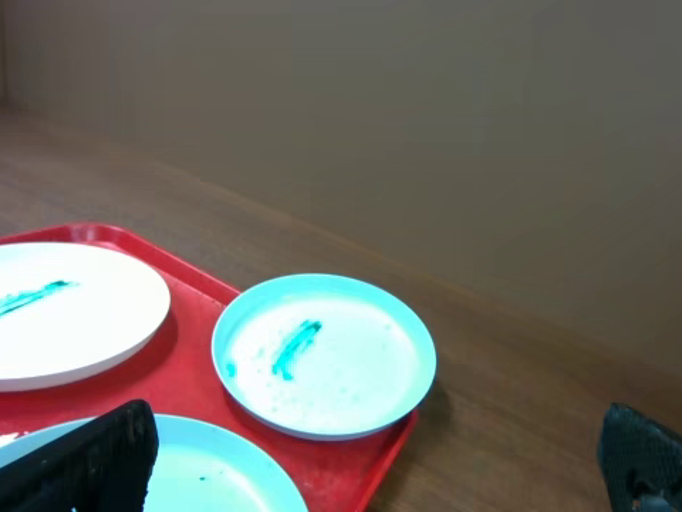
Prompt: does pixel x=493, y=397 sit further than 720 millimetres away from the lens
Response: No.

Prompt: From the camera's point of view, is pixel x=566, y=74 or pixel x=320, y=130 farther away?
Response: Pixel x=320, y=130 sits farther back.

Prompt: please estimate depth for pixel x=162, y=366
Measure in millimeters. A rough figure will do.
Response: The camera is 368 millimetres from pixel x=162, y=366.

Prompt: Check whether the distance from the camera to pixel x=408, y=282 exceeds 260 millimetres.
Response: Yes.

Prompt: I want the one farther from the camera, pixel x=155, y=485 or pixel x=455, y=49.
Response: That would be pixel x=455, y=49.

